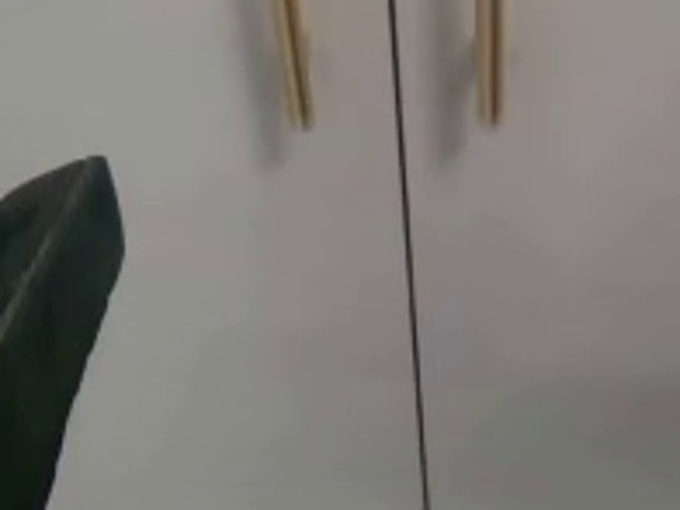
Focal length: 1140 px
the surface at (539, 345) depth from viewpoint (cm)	57.0
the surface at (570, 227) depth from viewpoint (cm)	51.3
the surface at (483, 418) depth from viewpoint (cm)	61.6
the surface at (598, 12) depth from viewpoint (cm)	43.2
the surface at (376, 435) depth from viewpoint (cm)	63.0
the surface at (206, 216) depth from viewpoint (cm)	52.1
